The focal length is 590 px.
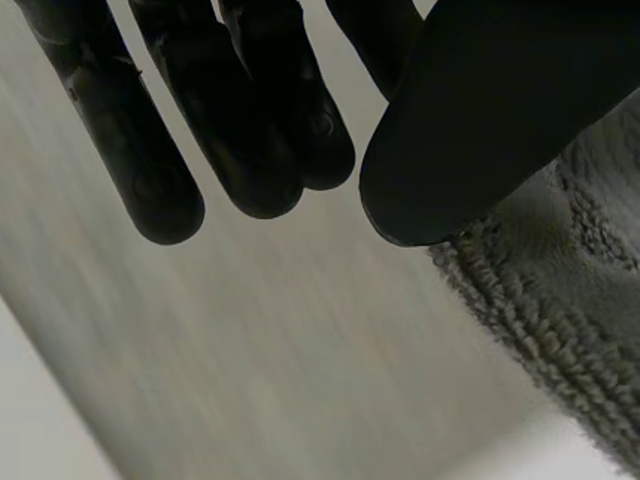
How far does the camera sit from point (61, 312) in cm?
54.2

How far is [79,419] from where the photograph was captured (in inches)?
20.92

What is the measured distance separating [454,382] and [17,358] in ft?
1.270

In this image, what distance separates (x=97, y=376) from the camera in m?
0.545

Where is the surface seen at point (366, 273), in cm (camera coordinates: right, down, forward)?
(4.3, 3.1, 53.9)

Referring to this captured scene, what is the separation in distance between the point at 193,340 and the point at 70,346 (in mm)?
113

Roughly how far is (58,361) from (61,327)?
0.032m

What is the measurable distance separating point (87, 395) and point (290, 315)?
7.91 inches

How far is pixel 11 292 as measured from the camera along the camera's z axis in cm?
54.1

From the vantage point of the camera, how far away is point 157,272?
540mm

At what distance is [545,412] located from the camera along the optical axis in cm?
54.3

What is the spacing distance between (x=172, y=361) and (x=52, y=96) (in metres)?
0.267

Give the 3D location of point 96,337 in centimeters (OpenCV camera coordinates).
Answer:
(-20.5, 9.0, 54.3)

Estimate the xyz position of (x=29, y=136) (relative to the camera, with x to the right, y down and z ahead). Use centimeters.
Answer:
(-26.6, -9.5, 53.6)

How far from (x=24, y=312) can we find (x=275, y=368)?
235 mm

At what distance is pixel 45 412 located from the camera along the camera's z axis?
1.668ft

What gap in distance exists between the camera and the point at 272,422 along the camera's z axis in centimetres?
54.6

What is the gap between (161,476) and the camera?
21.58 inches
